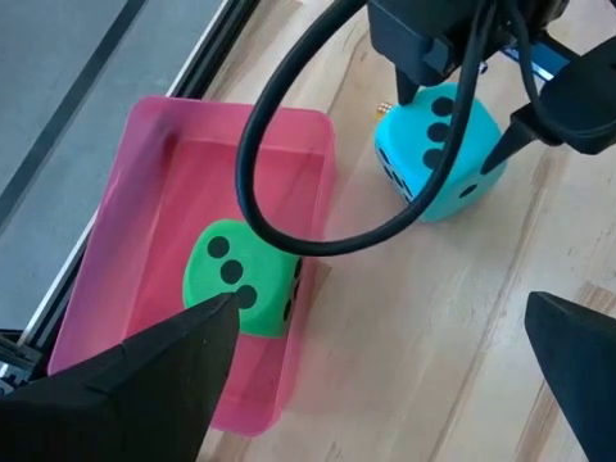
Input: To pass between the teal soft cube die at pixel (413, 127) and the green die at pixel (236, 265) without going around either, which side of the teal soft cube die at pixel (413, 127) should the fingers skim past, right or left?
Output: Left.
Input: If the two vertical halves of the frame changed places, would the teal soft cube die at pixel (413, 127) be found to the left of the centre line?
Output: Yes.
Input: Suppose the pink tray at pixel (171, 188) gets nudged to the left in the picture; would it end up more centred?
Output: No.
